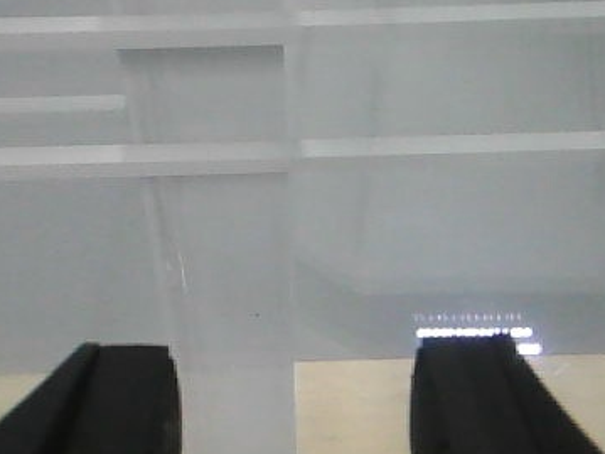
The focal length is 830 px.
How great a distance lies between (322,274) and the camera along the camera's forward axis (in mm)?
438

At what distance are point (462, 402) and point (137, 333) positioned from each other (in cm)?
39.5

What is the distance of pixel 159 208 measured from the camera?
422 millimetres

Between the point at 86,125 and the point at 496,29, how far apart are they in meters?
0.190

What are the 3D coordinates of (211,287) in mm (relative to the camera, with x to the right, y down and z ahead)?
(-52, 35, 483)

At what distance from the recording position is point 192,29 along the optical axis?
35.8cm

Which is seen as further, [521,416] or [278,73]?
[278,73]

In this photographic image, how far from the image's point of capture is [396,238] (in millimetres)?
429

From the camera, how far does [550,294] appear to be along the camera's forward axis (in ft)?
1.485

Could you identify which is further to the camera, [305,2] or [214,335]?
[214,335]

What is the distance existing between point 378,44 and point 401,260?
127 mm

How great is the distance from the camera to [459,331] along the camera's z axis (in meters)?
0.511

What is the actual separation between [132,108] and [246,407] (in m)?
0.208

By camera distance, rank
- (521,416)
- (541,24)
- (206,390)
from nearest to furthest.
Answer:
(521,416) < (541,24) < (206,390)

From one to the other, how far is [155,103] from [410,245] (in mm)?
149

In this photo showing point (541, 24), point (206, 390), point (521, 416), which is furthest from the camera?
point (206, 390)

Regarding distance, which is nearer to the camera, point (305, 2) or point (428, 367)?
point (428, 367)

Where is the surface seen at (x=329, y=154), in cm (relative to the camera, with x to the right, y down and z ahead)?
(1.3, -3.4, 39.4)

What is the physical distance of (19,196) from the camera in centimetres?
41.4

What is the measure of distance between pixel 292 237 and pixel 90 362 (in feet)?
1.036

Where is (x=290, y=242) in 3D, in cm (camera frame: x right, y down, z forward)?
(-0.6, 0.8, 42.6)

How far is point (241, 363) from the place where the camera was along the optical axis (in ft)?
1.602

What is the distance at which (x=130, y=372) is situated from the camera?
0.108 m
